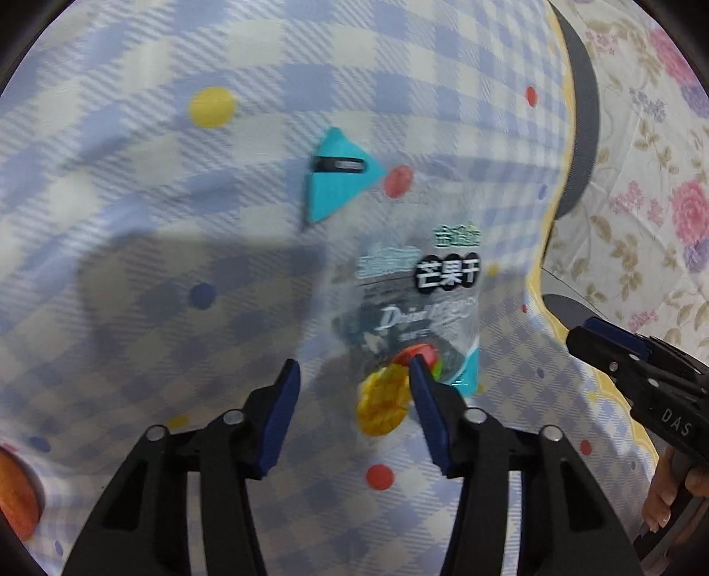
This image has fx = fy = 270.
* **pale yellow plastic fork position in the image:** Not visible
